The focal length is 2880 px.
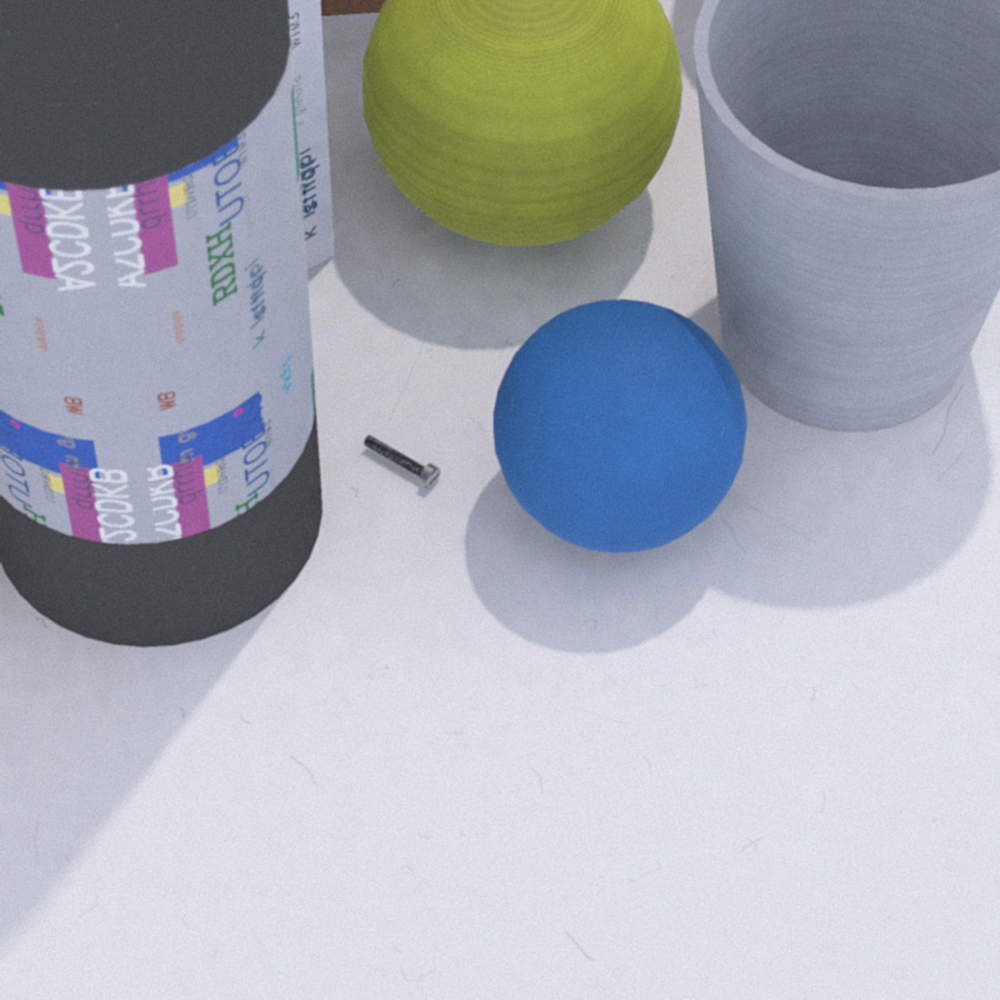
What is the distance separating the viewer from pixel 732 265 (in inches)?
25.54

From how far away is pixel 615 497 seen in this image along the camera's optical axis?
62.0cm

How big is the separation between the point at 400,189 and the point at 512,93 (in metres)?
0.047

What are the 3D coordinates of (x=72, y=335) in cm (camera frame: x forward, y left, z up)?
(55.3, 8.2, 3.2)

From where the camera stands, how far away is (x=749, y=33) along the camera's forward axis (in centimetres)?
64.8

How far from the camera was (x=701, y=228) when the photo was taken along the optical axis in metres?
0.716

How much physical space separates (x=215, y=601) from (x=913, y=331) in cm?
16.6

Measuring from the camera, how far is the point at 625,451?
61.5cm

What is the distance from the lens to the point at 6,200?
525mm

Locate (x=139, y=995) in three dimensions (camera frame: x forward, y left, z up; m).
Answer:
(0.591, 0.074, -0.102)

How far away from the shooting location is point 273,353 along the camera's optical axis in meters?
0.585

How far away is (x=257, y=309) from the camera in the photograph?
56.9cm

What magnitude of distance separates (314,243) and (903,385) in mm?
147

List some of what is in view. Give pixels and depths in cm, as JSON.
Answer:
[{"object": "ball", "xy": [619, 425], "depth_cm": 61.5}]

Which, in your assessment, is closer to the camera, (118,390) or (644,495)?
(118,390)

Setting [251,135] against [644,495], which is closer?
[251,135]

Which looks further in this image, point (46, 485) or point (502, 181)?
point (502, 181)

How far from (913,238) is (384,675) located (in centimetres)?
15.0
